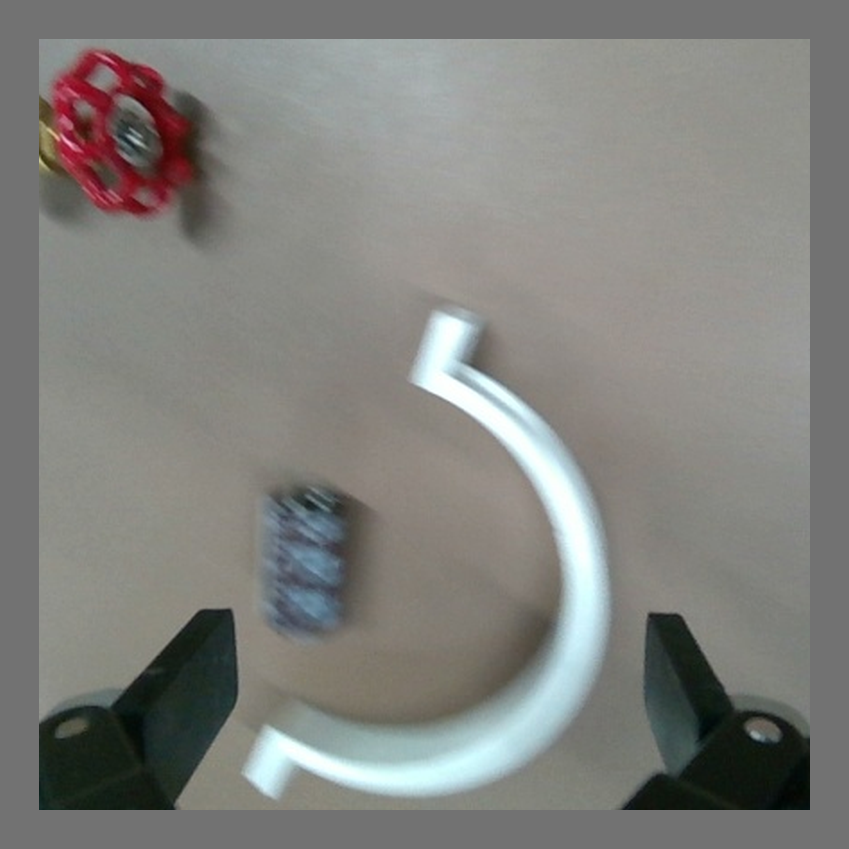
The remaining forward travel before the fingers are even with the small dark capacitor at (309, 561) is 74 mm.
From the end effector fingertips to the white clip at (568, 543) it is 76 mm.
